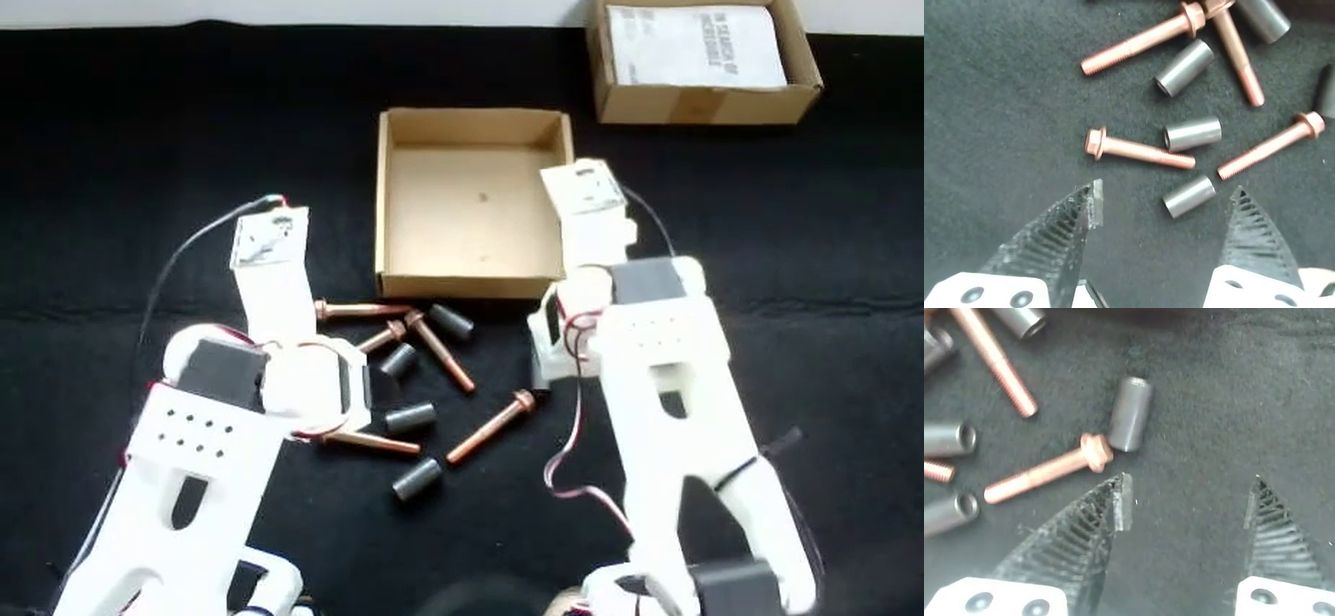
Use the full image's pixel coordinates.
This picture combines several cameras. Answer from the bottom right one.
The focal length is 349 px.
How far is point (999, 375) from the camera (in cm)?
16.8
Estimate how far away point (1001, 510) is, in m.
0.203
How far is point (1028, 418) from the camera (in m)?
0.188
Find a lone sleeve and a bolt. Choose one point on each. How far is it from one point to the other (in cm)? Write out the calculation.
Lone sleeve: pixel (1129, 413), depth ≈ 17.6 cm
Bolt: pixel (1045, 471), depth ≈ 18.5 cm
Offset in the image plane ≈ 5.4 cm
Depth offset = 18.5 - 17.6 = 0.9 cm
Straight-line distance = √(offset in the image plane² + depth offset²) = √(5.4² + 0.9²) = 5.5 cm
